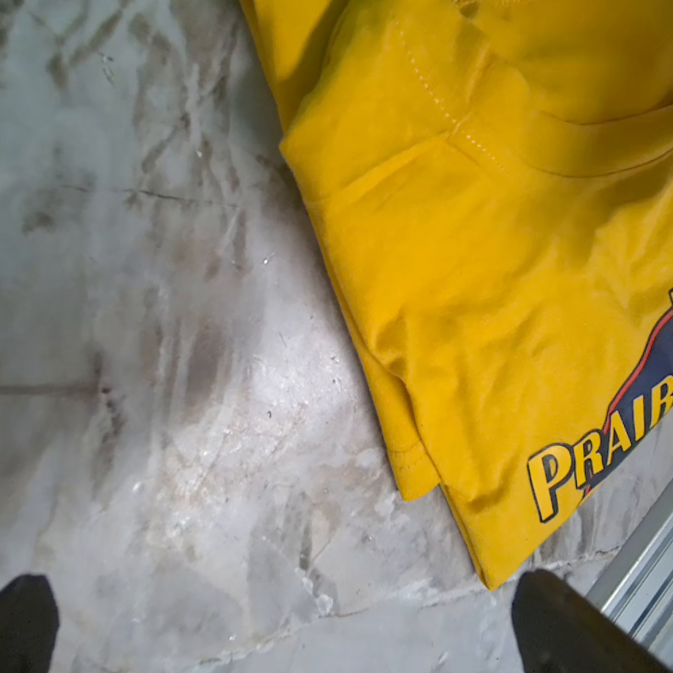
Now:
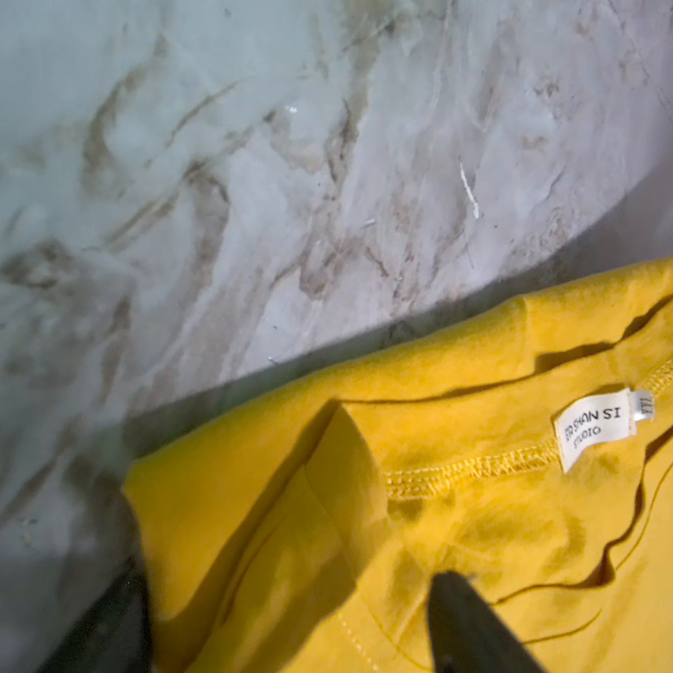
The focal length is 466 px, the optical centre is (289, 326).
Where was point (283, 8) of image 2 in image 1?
out of view
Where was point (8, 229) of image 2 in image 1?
out of view
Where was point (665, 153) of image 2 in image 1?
out of view
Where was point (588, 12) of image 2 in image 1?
out of view
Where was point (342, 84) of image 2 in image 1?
out of view
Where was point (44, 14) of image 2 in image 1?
out of view
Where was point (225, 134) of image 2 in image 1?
out of view
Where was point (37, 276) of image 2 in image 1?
out of view
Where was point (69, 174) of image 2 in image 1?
out of view
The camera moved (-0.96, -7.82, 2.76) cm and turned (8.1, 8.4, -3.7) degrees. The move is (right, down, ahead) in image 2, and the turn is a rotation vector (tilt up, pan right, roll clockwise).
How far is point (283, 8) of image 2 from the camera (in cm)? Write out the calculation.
Match in image 1: out of view, so can't triangulate
Depth ≈ 10.2 cm
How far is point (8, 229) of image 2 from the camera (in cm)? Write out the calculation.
Match in image 1: out of view, so can't triangulate
Depth ≈ 7.7 cm
